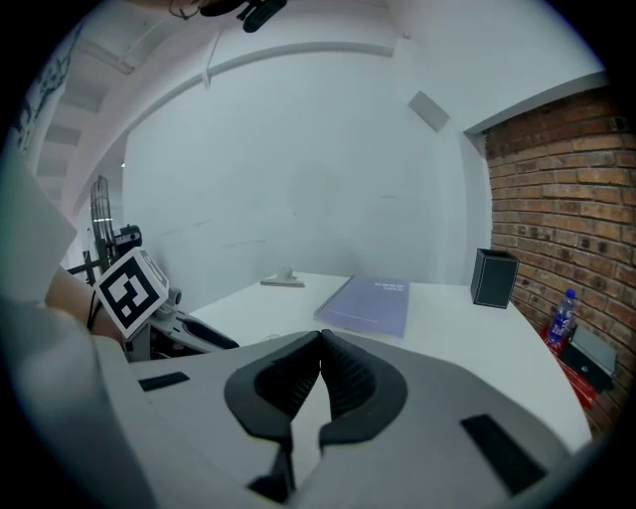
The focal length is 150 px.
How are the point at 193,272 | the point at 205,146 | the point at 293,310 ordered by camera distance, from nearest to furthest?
the point at 293,310
the point at 205,146
the point at 193,272

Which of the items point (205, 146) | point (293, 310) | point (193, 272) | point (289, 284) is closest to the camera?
point (293, 310)

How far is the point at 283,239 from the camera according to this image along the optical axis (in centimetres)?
78.8

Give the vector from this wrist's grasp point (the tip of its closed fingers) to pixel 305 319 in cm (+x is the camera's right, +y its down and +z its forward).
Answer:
(-2.5, 10.2, 22.3)

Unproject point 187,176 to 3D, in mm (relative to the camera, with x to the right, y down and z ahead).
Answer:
(-849, -491, 718)

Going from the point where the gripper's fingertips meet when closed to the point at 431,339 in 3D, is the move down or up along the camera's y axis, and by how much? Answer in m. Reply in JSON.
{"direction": "down", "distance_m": 0.107}

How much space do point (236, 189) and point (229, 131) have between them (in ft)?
1.258

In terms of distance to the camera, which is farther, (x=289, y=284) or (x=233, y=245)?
(x=233, y=245)

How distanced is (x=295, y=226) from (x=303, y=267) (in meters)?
0.230

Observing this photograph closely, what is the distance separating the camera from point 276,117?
66.0 cm

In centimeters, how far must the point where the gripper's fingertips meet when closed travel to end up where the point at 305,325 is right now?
22.8

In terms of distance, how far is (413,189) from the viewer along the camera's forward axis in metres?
0.726

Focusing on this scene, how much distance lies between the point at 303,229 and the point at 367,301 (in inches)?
20.79

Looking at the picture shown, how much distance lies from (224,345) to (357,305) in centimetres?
28.6

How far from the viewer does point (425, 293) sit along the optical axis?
0.368 meters

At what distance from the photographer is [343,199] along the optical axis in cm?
74.6

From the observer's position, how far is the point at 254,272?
0.826 m

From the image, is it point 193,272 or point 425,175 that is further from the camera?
point 193,272

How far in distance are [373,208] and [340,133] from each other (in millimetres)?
445

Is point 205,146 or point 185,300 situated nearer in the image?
point 205,146

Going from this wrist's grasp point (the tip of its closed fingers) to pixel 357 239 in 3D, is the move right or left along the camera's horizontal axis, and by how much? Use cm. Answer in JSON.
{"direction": "right", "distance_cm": 20.9}

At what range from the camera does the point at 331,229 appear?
2.542ft

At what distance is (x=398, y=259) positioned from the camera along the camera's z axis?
0.800m

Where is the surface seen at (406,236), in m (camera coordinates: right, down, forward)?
(0.495, -0.093, 0.775)

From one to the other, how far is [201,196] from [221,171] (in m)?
0.198

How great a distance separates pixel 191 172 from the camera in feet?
2.343

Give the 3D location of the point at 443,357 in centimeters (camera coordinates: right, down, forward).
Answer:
(20.2, 17.0, 17.1)
